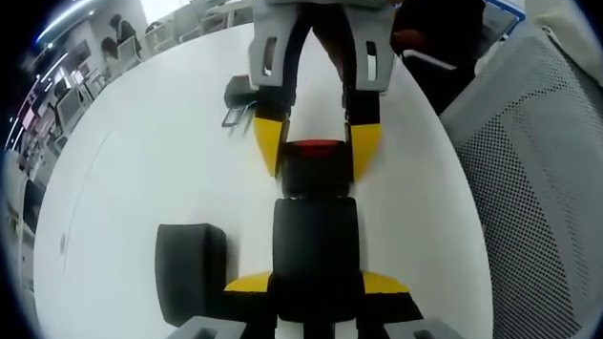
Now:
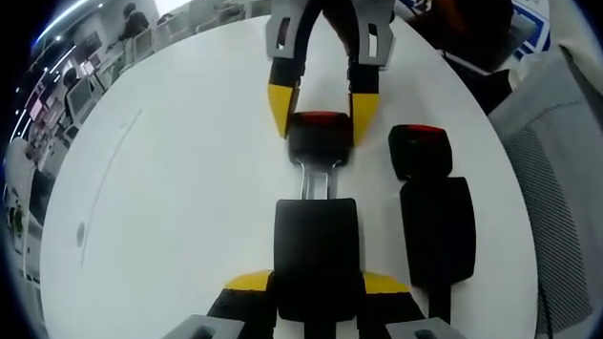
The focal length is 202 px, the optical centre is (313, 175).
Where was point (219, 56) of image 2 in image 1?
[175, 75]
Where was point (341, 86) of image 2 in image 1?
hidden
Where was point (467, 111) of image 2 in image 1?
[411, 112]
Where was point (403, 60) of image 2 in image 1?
hidden
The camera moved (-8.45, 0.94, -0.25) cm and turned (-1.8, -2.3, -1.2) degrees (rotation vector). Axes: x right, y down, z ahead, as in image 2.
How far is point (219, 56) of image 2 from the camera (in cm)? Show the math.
In image 1: (175, 75)
Lens distortion: too large to triangulate
Depth ≈ 31.6 cm
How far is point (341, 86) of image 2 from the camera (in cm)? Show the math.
In image 1: hidden, so can't triangulate
Depth ≈ 22.9 cm
